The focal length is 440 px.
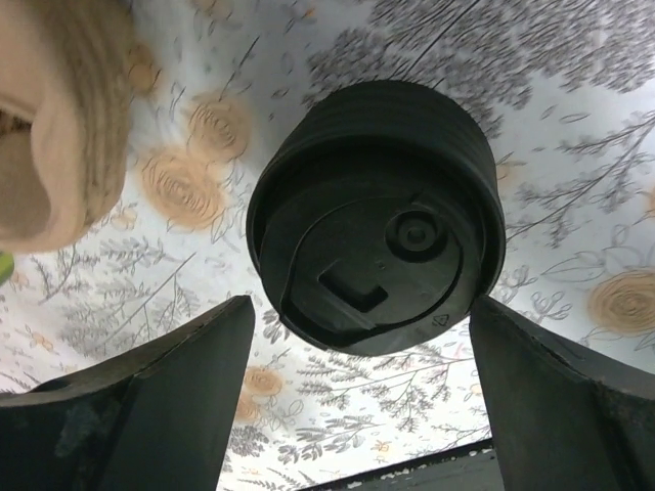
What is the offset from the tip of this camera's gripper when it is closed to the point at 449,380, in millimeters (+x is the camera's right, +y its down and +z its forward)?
(60, 58, 103)

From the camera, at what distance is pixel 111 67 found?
0.452 feet

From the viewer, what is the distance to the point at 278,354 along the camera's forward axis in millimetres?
275

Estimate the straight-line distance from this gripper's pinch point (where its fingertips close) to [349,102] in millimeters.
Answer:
69

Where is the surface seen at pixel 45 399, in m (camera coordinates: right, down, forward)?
(-0.041, 0.022, 0.067)

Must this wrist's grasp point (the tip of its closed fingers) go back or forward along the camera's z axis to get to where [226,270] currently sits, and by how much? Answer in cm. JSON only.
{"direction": "forward", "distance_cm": 9.6}

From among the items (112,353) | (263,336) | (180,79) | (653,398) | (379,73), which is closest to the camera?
(653,398)

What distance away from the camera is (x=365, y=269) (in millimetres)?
138

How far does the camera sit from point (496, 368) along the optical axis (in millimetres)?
116

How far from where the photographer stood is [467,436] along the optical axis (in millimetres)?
278

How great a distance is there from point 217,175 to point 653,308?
0.694ft

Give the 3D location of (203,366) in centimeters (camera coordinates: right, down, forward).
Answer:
(-2.9, 2.9, 10.7)

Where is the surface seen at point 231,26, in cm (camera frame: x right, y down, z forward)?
(-3.6, -8.3, 17.0)

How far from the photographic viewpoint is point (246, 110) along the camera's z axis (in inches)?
7.42

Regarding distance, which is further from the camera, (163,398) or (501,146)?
(501,146)

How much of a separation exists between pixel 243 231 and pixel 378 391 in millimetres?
131

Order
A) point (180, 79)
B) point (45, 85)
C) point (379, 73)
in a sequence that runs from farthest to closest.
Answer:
1. point (180, 79)
2. point (379, 73)
3. point (45, 85)

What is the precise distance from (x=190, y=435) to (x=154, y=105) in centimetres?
14.9

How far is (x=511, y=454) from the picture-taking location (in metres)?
0.105

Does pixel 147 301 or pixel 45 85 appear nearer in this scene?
pixel 45 85

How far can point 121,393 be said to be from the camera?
2.94 inches

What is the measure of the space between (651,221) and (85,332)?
1.101 ft

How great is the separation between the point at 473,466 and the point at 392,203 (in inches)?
9.80

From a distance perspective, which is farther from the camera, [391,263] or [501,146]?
[501,146]

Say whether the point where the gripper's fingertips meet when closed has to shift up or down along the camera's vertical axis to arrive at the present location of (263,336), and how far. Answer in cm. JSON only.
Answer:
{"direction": "down", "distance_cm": 3.4}

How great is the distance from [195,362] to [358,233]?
5.7 cm

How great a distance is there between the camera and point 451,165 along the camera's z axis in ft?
0.404
